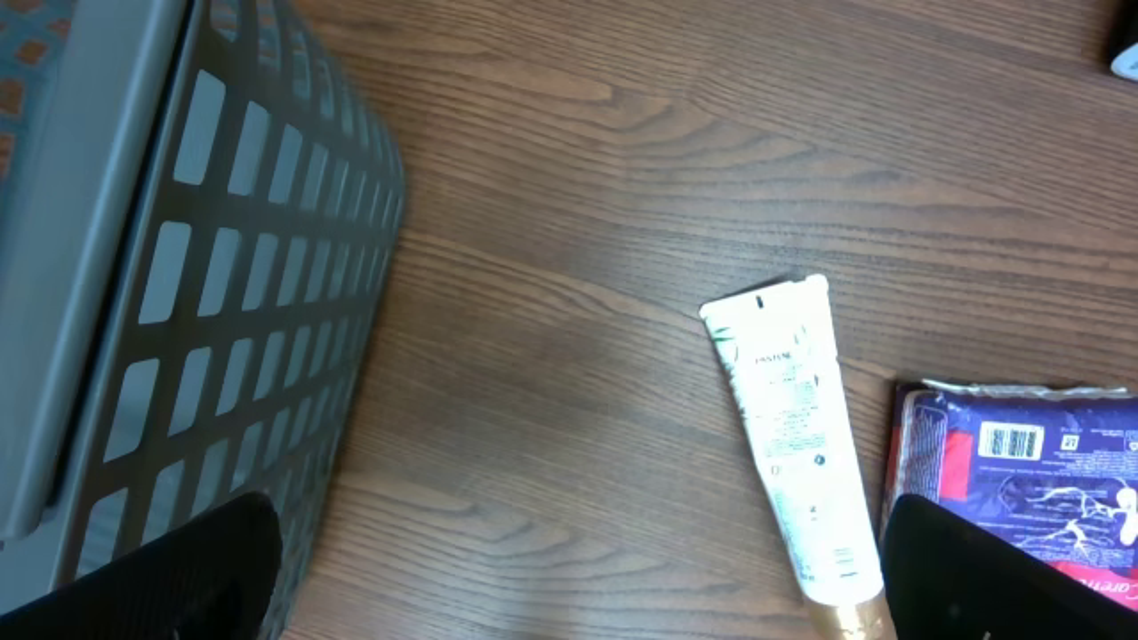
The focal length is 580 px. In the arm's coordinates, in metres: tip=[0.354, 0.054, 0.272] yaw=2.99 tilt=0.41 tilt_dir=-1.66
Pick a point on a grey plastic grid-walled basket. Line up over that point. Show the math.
Grey plastic grid-walled basket: pixel (246, 240)
Where the gripper would land: (582, 355)
Error right in the picture ≈ -0.100 m
Error up in the picture ≈ 0.054 m
Picture right, in the arm's axes = (cos(yaw), sin(yaw)) = (cos(2.99), sin(2.99)) = (-0.989, 0.151)
Picture up, in the arm's axes = (-sin(yaw), cos(yaw)) = (-0.151, -0.989)
Move = error right × picture right + error up × picture up = -0.100 × (-0.989, 0.151) + 0.054 × (-0.151, -0.989) = (0.091, -0.069) m
Goal = tip + move = (0.354, 0.054) + (0.091, -0.069) = (0.445, -0.015) m
Length of the move = √(0.091² + (-0.069)²) = 0.114 m
Already lined up (within 0.02 m)? 0.114 ≥ 0.02, so no
